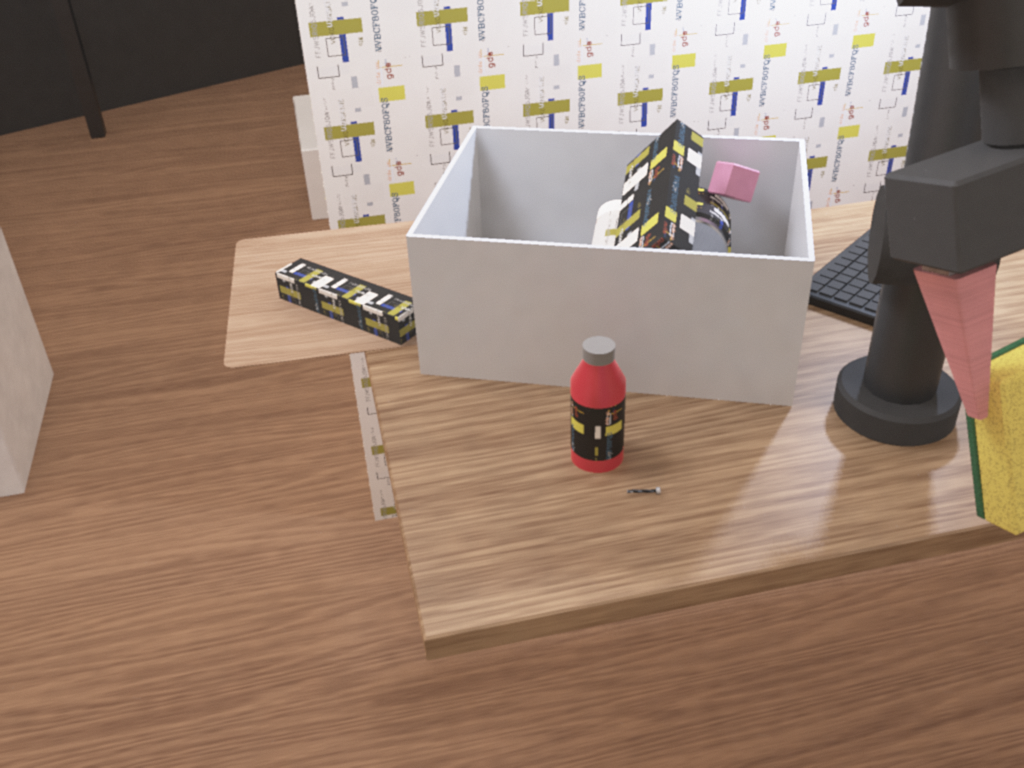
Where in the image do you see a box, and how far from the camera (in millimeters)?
(662, 192), 1042 millimeters

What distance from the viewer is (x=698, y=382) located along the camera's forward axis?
105.9 centimetres

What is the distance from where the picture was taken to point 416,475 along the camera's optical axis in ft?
3.234

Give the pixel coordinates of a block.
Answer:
(733, 181)

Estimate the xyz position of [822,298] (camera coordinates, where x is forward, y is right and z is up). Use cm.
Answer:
(120.1, 36.7, 10.1)

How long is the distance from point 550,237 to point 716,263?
15.30 inches

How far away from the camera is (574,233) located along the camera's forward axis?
1318mm

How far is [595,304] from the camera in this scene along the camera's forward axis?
40.52 inches

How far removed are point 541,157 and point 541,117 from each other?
0.398 m

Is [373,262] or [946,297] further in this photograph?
[373,262]

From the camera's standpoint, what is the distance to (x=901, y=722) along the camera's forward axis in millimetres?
1612

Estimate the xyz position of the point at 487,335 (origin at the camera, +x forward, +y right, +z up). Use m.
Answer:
(1.077, -0.026, 0.051)

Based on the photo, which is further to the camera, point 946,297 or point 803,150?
point 803,150

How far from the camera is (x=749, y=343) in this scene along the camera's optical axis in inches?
40.16

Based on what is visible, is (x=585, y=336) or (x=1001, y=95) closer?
(x=1001, y=95)

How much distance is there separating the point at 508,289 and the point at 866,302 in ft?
1.453

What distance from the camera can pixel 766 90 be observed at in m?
1.699

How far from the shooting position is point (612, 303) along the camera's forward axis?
1025 mm

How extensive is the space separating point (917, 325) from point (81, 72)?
3.489 meters
